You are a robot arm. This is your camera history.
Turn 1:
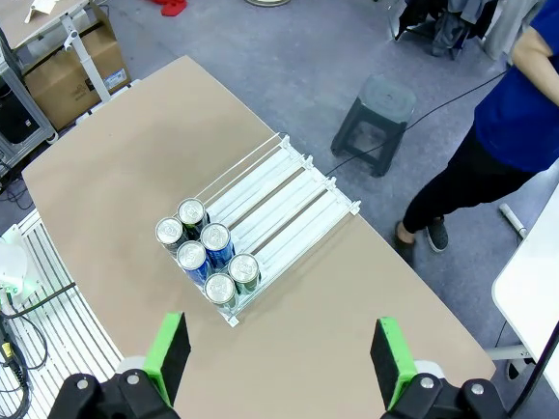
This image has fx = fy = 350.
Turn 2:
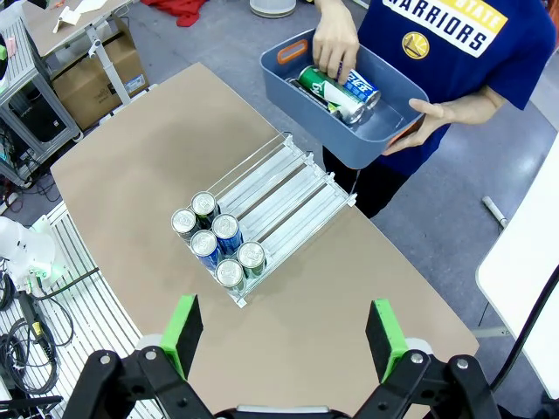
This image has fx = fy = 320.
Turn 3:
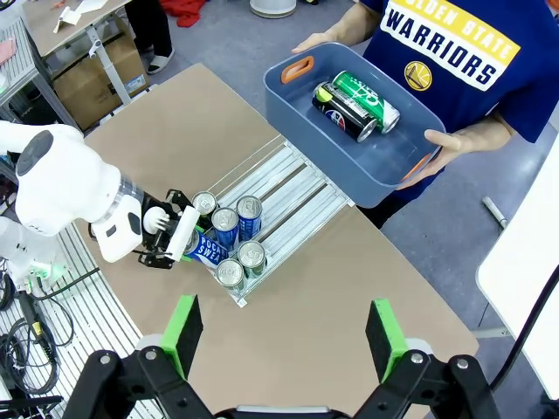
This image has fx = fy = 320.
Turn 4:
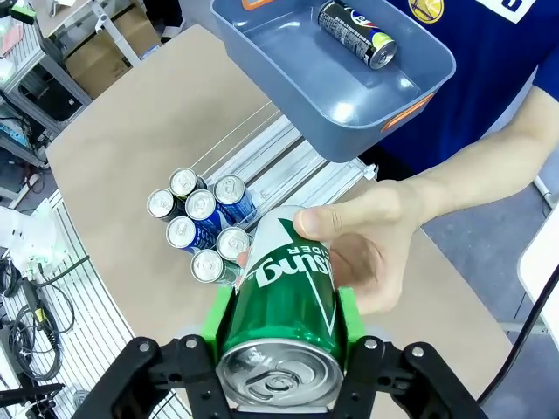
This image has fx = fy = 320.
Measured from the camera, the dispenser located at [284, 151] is 66cm away.
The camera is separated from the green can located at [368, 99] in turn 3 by 51cm.
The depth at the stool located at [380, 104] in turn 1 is 151cm.
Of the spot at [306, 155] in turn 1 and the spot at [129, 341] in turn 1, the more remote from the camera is the spot at [306, 155] in turn 1.
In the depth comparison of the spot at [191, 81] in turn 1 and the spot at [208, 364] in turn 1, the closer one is the spot at [208, 364] in turn 1.
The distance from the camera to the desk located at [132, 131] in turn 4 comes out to 72cm.
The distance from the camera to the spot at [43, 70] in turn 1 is 156cm.
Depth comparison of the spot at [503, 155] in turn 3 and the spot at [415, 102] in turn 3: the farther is the spot at [503, 155] in turn 3.
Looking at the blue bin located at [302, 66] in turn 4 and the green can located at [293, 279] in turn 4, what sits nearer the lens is the green can.
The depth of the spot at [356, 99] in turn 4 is 38cm.
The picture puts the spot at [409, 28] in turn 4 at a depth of 32cm.
